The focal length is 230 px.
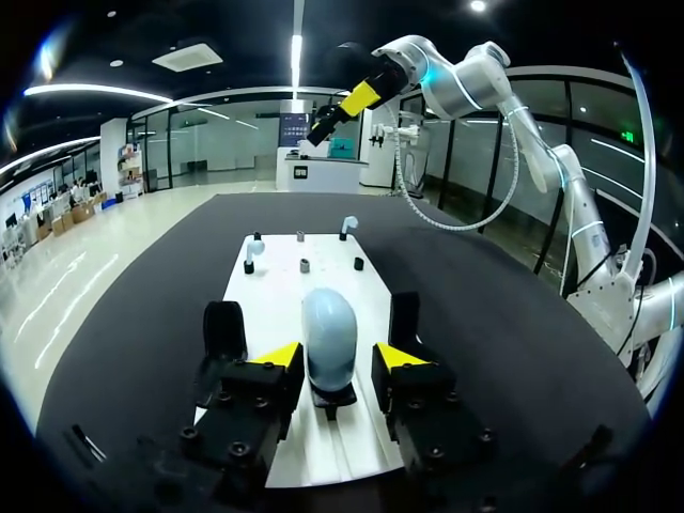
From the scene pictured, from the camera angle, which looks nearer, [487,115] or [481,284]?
[481,284]

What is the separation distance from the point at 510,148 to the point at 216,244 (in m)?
2.96

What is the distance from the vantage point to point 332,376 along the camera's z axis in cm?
8.8

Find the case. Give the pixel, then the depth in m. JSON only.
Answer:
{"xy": [328, 337], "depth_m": 0.083}

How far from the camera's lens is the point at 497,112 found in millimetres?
1918

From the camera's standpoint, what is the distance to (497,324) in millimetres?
185

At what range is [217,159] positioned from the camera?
3841 millimetres

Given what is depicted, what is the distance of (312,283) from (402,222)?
297mm

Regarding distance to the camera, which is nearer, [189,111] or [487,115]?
[487,115]

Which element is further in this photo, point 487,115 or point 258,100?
point 258,100

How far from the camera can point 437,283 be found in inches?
9.81

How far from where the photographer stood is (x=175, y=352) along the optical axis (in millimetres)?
125

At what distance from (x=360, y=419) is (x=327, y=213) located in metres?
0.41

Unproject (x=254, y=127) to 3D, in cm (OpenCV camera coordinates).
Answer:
(-184.0, -270.2, 375.0)

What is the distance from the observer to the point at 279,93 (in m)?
3.57

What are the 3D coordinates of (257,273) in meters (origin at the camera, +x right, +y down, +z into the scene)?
(-0.093, 0.013, 0.224)

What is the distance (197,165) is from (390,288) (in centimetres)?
524.4

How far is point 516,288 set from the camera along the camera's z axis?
253 millimetres
